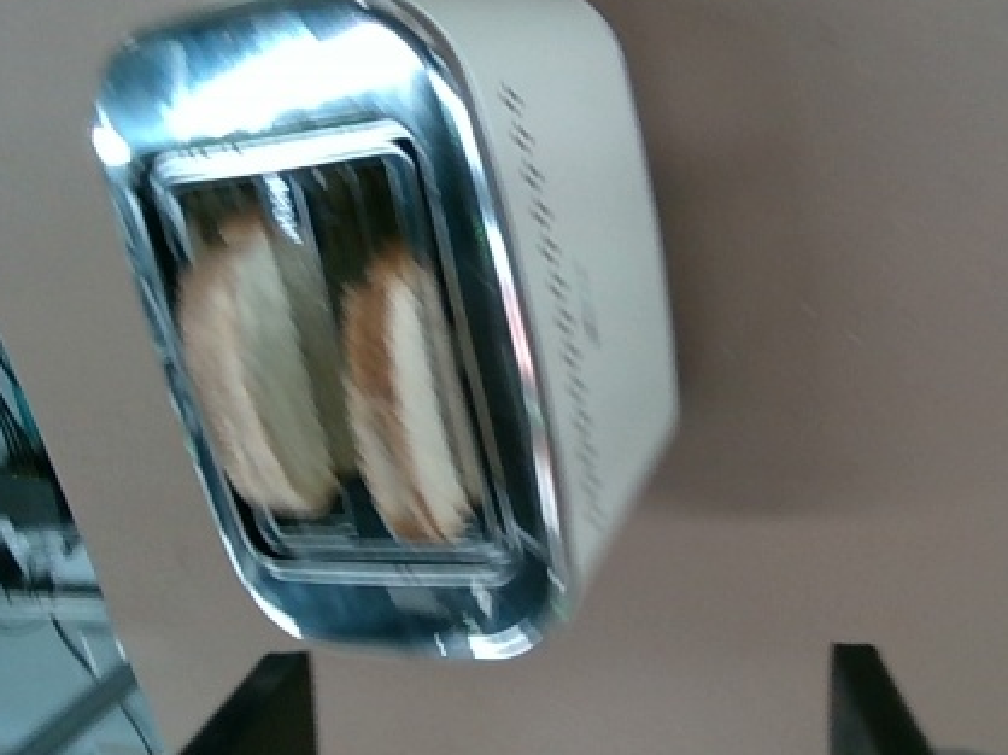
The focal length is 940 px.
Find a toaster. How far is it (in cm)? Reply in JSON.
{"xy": [447, 131], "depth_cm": 28.9}
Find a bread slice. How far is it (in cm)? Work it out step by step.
Location: (420, 469)
Endpoints: (372, 262), (437, 541)
Size in the image = √((437 − 372)² + (541 − 262)²) = 286 px
Physical size ≈ 10.1 cm
Depth = focal length × physical size ÷ size in the image = 940 × 10.1 ÷ 286 = 33.2 cm
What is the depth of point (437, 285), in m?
0.306
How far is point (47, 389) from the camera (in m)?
0.632
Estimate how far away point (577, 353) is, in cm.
34.5
